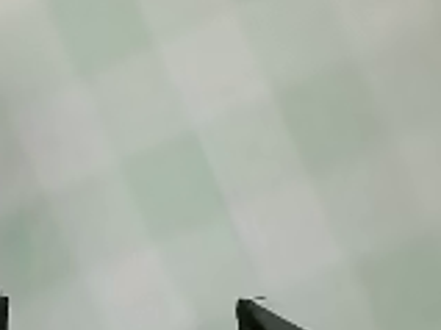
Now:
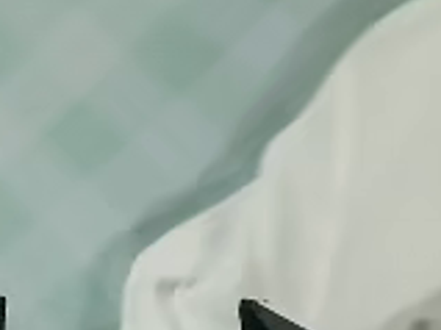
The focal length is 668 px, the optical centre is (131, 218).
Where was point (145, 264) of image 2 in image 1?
out of view
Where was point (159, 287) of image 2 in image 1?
out of view
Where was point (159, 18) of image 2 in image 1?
out of view
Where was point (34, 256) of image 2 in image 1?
[380, 188]
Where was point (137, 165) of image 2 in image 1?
out of view
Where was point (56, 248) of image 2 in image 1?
[415, 187]
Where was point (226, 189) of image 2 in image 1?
out of view
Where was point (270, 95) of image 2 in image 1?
out of view
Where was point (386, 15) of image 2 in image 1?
out of view
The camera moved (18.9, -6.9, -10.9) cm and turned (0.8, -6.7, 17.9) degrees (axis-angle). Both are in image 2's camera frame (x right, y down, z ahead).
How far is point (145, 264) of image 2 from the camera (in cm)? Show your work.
Match in image 1: out of view, so can't triangulate
Depth by eye ≈ 37.3 cm
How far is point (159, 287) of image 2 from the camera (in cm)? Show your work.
Match in image 1: out of view, so can't triangulate
Depth by eye ≈ 37.3 cm
